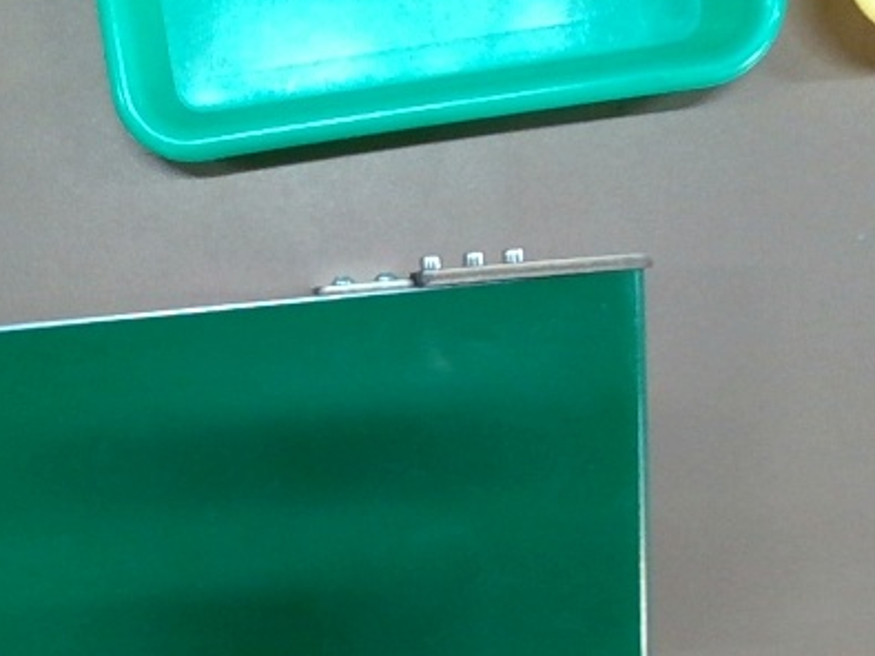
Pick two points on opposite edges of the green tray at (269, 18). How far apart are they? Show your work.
Actual size ≈ 25.0 cm
Opposite edges: (105, 28), (776, 28)
Size in the image = 776 - 105 = 671 px
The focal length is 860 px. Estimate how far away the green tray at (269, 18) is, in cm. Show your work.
Distance = focal length · actual size / size in the image = 860 · 25.0 / 671 = 32.0 cm
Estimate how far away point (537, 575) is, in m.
0.308
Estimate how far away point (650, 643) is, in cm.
31.7
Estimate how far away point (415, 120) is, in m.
0.326
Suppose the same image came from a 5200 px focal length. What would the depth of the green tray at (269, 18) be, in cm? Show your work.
Distance = focal length · actual size / size in the image = 5200 · 25.0 / 671 = 193.7 cm
